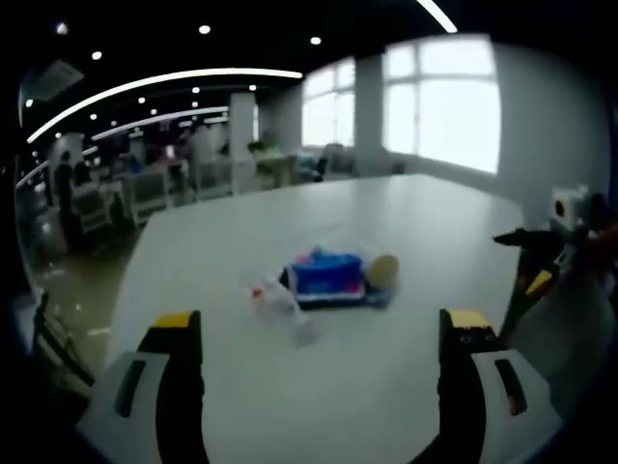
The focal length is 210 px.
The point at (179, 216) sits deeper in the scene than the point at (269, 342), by 49 cm.
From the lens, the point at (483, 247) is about 54 cm away.
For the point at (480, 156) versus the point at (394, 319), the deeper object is the point at (480, 156).
